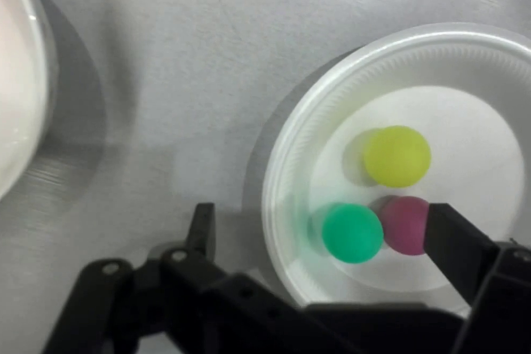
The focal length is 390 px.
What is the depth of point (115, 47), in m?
0.25
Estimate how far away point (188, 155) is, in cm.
27.0
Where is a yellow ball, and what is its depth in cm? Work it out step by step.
Position in the image: (396, 148)
Endpoints: (397, 126), (397, 187)
Apparent span = 187 - 126 = 61 px
Physical span: about 3.9 cm
Depth = focal length * physical span / apparent span = 390 * 3.9 / 61 = 24.9 cm
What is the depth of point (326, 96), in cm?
23.7
